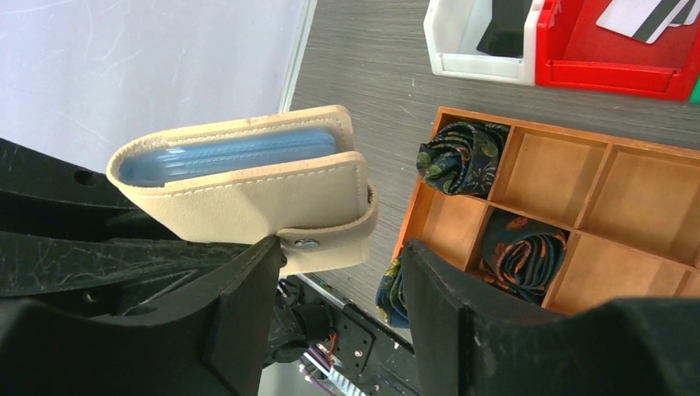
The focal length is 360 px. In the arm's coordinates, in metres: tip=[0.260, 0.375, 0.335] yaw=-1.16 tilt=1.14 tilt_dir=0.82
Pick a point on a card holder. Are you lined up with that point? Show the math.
Card holder: at (302, 200)
Going straight down, the gripper lands at: (338, 245)
Gap right in the picture ≈ 0.011 m, ignoring height (the point only appears left of the landing spot because of the viewpoint)
Gap up in the picture ≈ 0.015 m
Picture right, in the arm's axes = (cos(yaw), sin(yaw)) = (cos(-1.16), sin(-1.16)) = (0.399, -0.917)
Picture up, in the arm's axes = (-sin(yaw), cos(yaw)) = (0.917, 0.399)
Move = gap right × picture right + gap up × picture up = 0.011 × (0.399, -0.917) + 0.015 × (0.917, 0.399) = (0.018, -0.004) m
New position = tip + move = (0.260, 0.375) + (0.018, -0.004) = (0.278, 0.371) m
Length of the move = √(0.018² + (-0.004)²) = 0.018 m
Lined up (within 0.02 m)? 0.018 < 0.02, so yes
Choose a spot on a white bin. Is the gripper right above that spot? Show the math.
White bin: at (458, 18)
Going straight down, the gripper lands at: (338, 245)
Gap right in the picture ≈ -0.057 m, ignoring height (the point only appears right of the landing spot because of the viewpoint)
Gap up in the picture ≈ 0.266 m
Picture right, in the arm's axes = (cos(yaw), sin(yaw)) = (cos(-1.16), sin(-1.16)) = (0.399, -0.917)
Picture up, in the arm's axes = (-sin(yaw), cos(yaw)) = (0.917, 0.399)
Move = gap right × picture right + gap up × picture up = -0.057 × (0.399, -0.917) + 0.266 × (0.917, 0.399) = (0.221, 0.158) m
New position = tip + move = (0.260, 0.375) + (0.221, 0.158) = (0.481, 0.533) m
Length of the move = √(0.221² + 0.158²) = 0.272 m
Lined up (within 0.02 m)? 0.272 ≥ 0.02, so no
